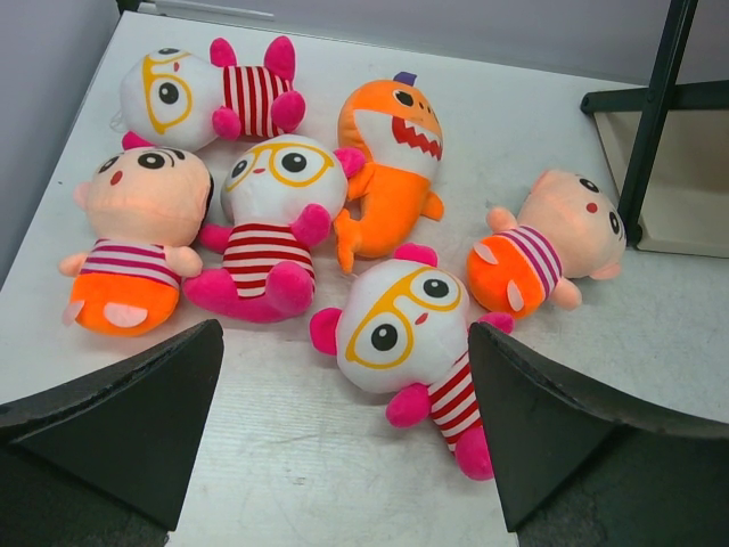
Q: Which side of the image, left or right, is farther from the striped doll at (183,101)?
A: Right
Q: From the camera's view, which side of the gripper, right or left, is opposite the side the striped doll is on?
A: Right
